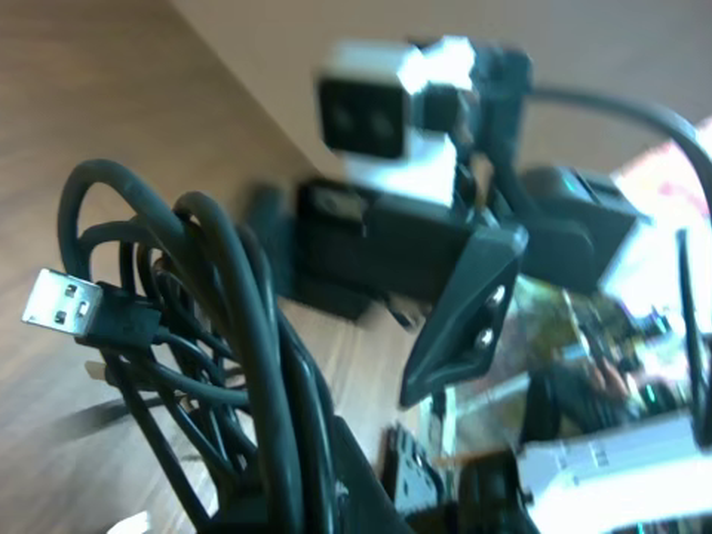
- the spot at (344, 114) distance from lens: 0.206 m
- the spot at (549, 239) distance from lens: 0.271 m
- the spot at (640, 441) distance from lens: 0.393 m
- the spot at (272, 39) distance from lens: 0.786 m
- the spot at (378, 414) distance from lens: 0.608 m
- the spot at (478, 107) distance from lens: 0.268 m
